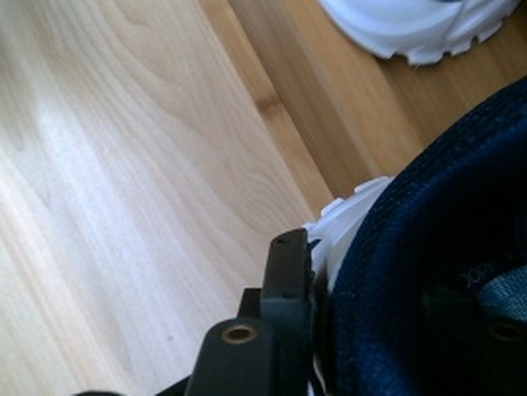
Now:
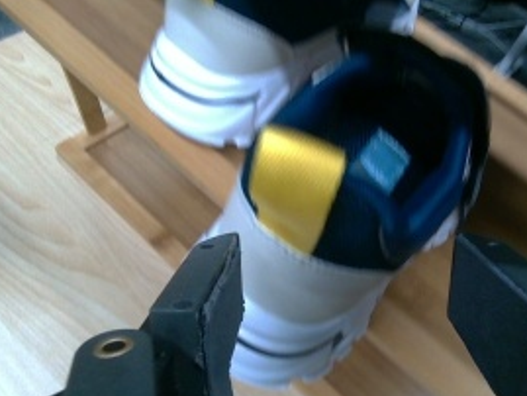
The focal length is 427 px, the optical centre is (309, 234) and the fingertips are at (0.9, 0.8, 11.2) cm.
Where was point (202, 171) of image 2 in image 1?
[345, 86]
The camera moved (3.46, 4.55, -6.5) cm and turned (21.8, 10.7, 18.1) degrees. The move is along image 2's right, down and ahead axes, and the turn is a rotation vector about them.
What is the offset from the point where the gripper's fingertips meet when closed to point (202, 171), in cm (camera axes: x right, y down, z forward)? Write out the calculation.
In image 1: (345, 86)
Lens distortion: small
With the camera's turn undone = (345, 86) rotated by (-21.8, -10.7, -18.1) degrees = (245, 260)
Parallax in y = 260 - 171 = 89 px
Pixels from centre = 260 - 234 = 26 px
Depth = (focal length * move down - pixels from centre * move ahead) / parallax = (427 * 4.55 - 26 * (-6.5)) / 89 = (1942.85 - (-169)) / 89 = 2111.85 / 89 = 23.7 cm
Right of the camera = (x - centre x) * depth / focal length = (202 - 309) * 23.7 / 427 = -5.9 cm
Down from the camera = (y - centre y) * depth / focal length = (171 - 234) * 23.7 / 427 = -3.5 cm
Offset = (right, down, depth) - fingertips = (-5.9, -3.5, 23.7) - (0.9, 0.8, 11.2) = (-6.8, -4.3, 12.5) cm
Between the fingers? no
